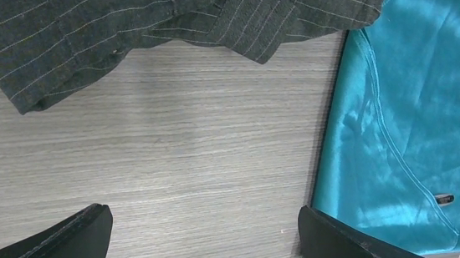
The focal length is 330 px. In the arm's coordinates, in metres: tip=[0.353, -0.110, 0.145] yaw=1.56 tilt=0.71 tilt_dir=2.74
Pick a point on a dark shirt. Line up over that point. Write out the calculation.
Dark shirt: at (49, 31)
Where the gripper would land: (156, 159)
Offset right in the image: about -0.065 m
Offset up in the image: about 0.086 m
Image right, in the arm's axes = (cos(yaw), sin(yaw)) = (cos(1.56), sin(1.56)) = (0.011, 1.000)
Image up, in the arm's axes = (-sin(yaw), cos(yaw)) = (-1.000, 0.011)
Move = offset right * image right + offset up * image up = -0.065 * (0.011, 1.000) + 0.086 * (-1.000, 0.011) = (-0.087, -0.064) m
Target = tip + move = (0.353, -0.110) + (-0.087, -0.064) = (0.266, -0.174) m
Length of the move = sqrt((-0.087)^2 + (-0.064)^2) = 0.108 m
Lined up already (within 0.02 m)? 0.108 >= 0.02, so no
